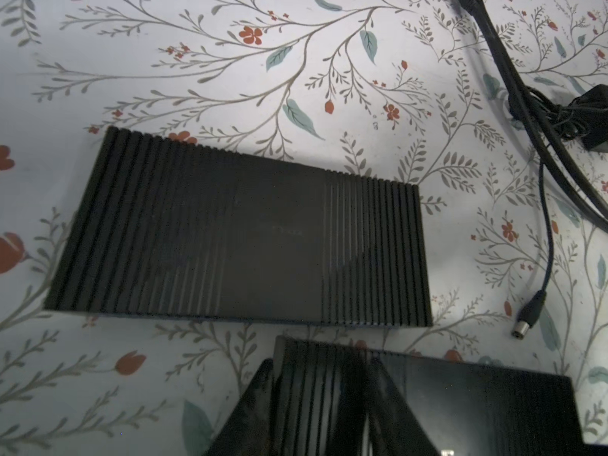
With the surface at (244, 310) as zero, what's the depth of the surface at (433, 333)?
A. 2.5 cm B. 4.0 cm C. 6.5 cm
B
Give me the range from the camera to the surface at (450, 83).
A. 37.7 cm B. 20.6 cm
B
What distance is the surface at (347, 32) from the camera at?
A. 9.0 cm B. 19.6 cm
B
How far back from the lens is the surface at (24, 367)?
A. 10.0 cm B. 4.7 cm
A
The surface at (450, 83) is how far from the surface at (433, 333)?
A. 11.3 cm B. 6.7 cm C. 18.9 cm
C
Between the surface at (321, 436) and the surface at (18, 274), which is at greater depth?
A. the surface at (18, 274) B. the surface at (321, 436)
A
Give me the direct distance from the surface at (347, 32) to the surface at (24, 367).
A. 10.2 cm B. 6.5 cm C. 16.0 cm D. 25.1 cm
D
